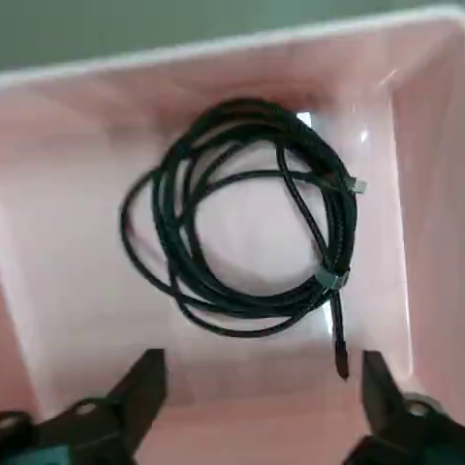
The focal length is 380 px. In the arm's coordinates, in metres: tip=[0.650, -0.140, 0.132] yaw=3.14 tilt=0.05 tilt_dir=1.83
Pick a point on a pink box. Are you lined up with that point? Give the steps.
Pink box: pixel (386, 86)
Going straight down, the gripper lands at: (274, 277)
Offset right in the picture: about 0.074 m
Offset up in the picture: about 0.129 m
Picture right, in the arm's axes = (cos(yaw), sin(yaw)) = (cos(3.14), sin(3.14)) = (-1.000, 0.002)
Picture up, in the arm's axes = (-sin(yaw), cos(yaw)) = (-0.002, -1.000)
Move = offset right * picture right + offset up * picture up = 0.074 * (-1.000, 0.002) + 0.129 * (-0.002, -1.000) = (-0.074, -0.129) m
New position = tip + move = (0.650, -0.140) + (-0.074, -0.129) = (0.576, -0.269) m
Length of the move = sqrt((-0.074)^2 + (-0.129)^2) = 0.149 m
Lined up (within 0.02 m)? 0.149 >= 0.02, so no
